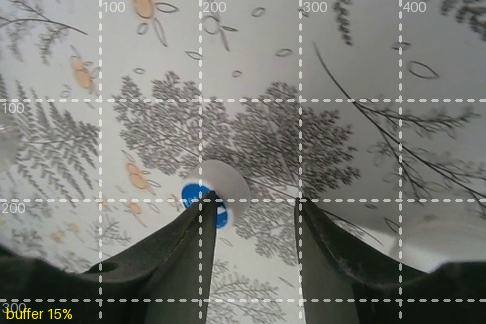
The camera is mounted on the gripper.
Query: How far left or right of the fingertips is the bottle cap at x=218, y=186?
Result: left 1.6 cm
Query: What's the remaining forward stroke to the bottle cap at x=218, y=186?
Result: 0.8 cm
